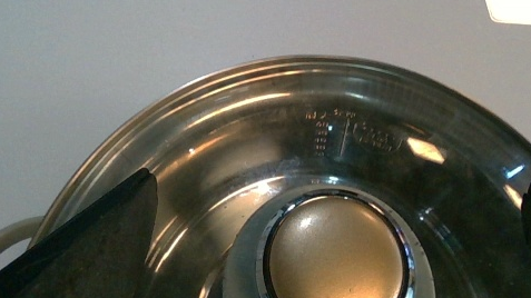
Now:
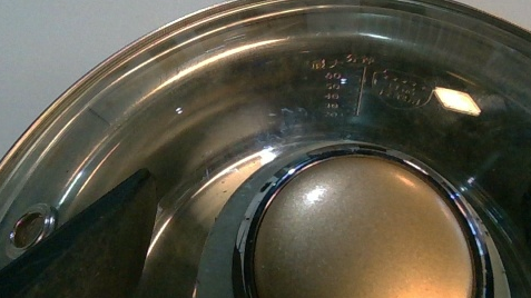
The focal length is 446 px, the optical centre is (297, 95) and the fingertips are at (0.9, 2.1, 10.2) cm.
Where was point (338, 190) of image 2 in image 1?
[323, 219]
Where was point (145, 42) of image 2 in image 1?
[170, 96]
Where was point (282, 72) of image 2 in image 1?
[281, 120]
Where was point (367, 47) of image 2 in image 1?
[351, 104]
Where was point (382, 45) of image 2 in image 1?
[363, 103]
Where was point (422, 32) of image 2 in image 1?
[396, 96]
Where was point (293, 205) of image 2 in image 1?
[294, 227]
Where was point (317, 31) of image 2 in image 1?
[311, 90]
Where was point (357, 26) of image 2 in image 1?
[344, 87]
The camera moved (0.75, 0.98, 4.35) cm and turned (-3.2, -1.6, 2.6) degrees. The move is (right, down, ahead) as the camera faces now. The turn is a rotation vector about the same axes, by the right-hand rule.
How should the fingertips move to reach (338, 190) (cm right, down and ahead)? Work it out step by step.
Match in image 1: (323, 219)
Lens distortion: small
Without the rotation = (323, 219) rotated by (3.2, 1.6, -2.6) degrees = (340, 191)
Parallax in x = 340 - 338 = 2 px, too small to triangulate
Depth by eye ≈ 8.6 cm
Right of the camera = (x - centre x) * depth / focal length = (338 - 297) * 8.6 / 446 = 0.8 cm
Down from the camera = (y - centre y) * depth / focal length = (190 - 95) * 8.6 / 446 = 1.8 cm
Offset = (right, down, depth) - fingertips = (0.8, 1.8, 8.6) - (0.9, 2.1, 10.2) = (-0.1, -0.3, -1.6) cm
Between the fingers? maybe
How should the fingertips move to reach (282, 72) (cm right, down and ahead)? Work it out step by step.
Match in image 1: (281, 120)
Lens distortion: small
Without the rotation = (281, 120) rotated by (3.2, 1.6, -2.6) degrees = (294, 95)
Parallax in y = 95 - 72 = 23 px
Pixels from centre = 95 - 95 = 0 px
Depth = (focal length * move down - pixels from centre * move ahead) / parallax = (446 * 0.98 - 0 * 4.35) / 23 = (437.08 - 0) / 23 = 437.08 / 23 = 19.0 cm
Right of the camera = (x - centre x) * depth / focal length = (282 - 297) * 19.0 / 446 = -0.6 cm
Down from the camera = (y - centre y) * depth / focal length = (72 - 95) * 19.0 / 446 = -1.0 cm
Offset = (right, down, depth) - fingertips = (-0.6, -1.0, 19.0) - (0.9, 2.1, 10.2) = (-1.5, -3.1, 8.8) cm
Between the fingers? no
